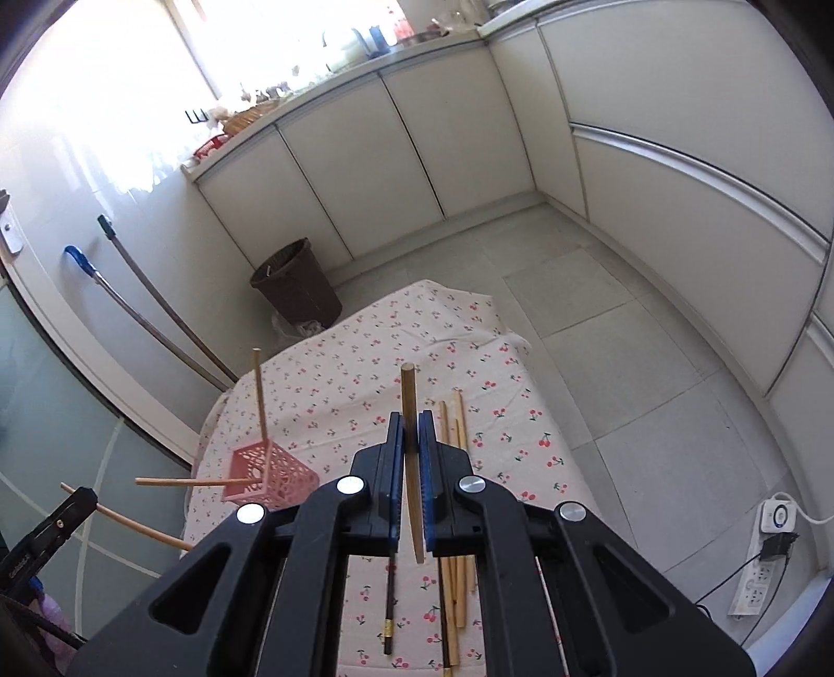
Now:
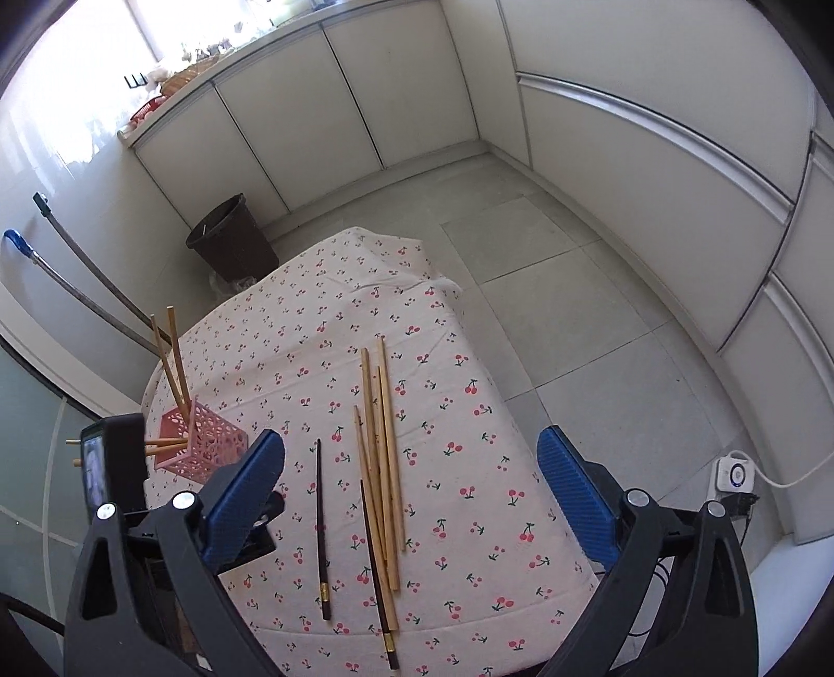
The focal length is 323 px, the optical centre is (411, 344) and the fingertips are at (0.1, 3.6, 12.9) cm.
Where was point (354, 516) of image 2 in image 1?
[427, 559]
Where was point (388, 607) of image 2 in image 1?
[451, 644]
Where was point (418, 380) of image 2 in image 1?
[495, 433]
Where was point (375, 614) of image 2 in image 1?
[438, 650]
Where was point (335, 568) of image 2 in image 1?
[403, 606]
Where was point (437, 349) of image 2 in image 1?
[513, 404]
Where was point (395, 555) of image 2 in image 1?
[465, 596]
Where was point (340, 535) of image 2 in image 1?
[411, 575]
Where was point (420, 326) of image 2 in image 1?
[496, 381]
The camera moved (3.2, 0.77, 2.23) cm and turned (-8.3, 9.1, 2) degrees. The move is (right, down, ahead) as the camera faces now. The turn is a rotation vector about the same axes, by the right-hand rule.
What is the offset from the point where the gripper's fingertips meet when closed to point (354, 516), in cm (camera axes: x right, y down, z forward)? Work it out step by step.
In image 1: (427, 559)
Lens distortion: too large to triangulate
Depth ≈ 27.6 cm
Right of the camera ≈ -5.6 cm
Down from the camera ≈ 16.6 cm
Offset = (right, down, depth) − fingertips = (-5.6, 16.6, 27.6) − (0.1, 3.6, 12.9) = (-5.7, 13.0, 14.7) cm
Between the fingers? no
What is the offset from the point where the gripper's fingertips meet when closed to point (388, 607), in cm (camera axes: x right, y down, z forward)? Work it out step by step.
In image 1: (451, 644)
Lens distortion: too large to triangulate
Depth ≈ 21.0 cm
Right of the camera ≈ -2.1 cm
Down from the camera ≈ 23.0 cm
Offset = (right, down, depth) − fingertips = (-2.1, 23.0, 21.0) − (0.1, 3.6, 12.9) = (-2.2, 19.4, 8.1) cm
Between the fingers? no
